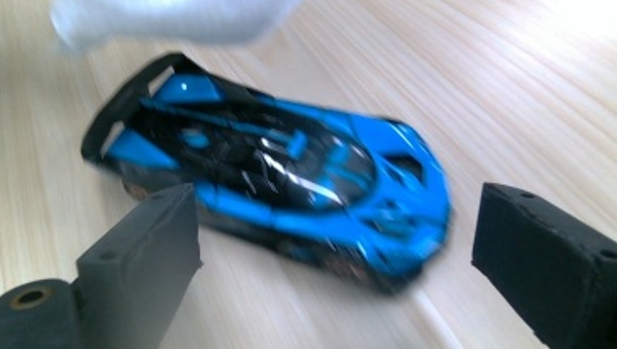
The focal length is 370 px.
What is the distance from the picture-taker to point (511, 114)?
188 mm

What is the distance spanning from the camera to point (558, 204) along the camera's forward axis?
0.158 meters

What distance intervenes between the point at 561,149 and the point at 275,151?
0.448 feet

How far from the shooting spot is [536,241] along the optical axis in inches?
2.78

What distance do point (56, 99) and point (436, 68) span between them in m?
0.219

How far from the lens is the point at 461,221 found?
155mm

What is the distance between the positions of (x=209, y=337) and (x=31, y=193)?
11.6 cm

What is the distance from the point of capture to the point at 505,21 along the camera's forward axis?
23.1 centimetres

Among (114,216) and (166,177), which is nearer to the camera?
(166,177)

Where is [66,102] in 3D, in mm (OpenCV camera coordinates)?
(-139, -41, 209)

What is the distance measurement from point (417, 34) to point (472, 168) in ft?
0.333

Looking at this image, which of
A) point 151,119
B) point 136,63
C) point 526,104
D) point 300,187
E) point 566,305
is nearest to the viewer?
point 566,305

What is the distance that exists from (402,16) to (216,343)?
21.7 cm

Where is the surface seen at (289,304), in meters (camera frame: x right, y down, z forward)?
(-0.007, 0.049, 0.139)

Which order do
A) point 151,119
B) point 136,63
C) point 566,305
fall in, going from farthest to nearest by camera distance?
point 136,63 > point 151,119 > point 566,305

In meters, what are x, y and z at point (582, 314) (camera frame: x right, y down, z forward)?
(0.045, 0.023, 0.060)

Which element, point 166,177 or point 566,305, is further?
point 166,177

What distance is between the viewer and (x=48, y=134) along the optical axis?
19.5 cm

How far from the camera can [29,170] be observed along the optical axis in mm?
182

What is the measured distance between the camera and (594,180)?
0.537ft

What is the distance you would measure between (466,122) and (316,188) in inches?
3.77

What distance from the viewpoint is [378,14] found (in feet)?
0.793

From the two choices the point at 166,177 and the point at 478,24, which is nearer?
the point at 166,177
